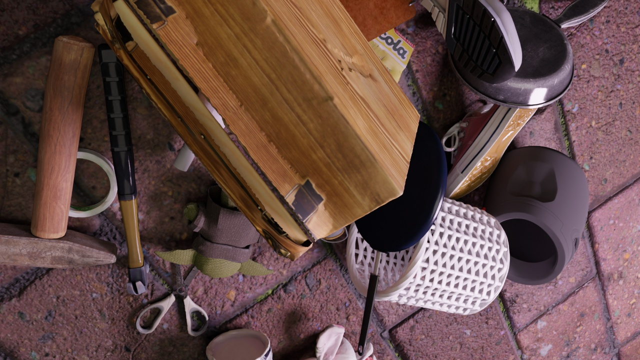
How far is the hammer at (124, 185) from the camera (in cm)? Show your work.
Opposite edges: (108, 46), (139, 294)
Real size parallel to the image plane ≈ 32.6 cm
Size in pixels = sqrt((139 - 108)^2 + (294 - 46)^2) = 250 px
Focal length ≈ 460 px
Depth = focal length * real size / size in pixels = 460 * 32.6 / 250 = 60.0 cm
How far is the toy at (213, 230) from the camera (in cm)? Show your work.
Opposite edges: (190, 203), (255, 275)
Real size parallel to the image plane ≈ 14.3 cm
Size in pixels = sqrt((255 - 190)^2 + (275 - 203)^2) = 97 px
Depth = focal length * real size / size in pixels = 460 * 14.3 / 97 = 67.8 cm
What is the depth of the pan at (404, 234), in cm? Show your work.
Opposite edges: (422, 121), (358, 353)
Real size parallel to the image plane ≈ 35.2 cm
Size in pixels = sqrt((422 - 358)^2 + (353 - 121)^2) = 241 px
Depth = focal length * real size / size in pixels = 460 * 35.2 / 241 = 67.2 cm
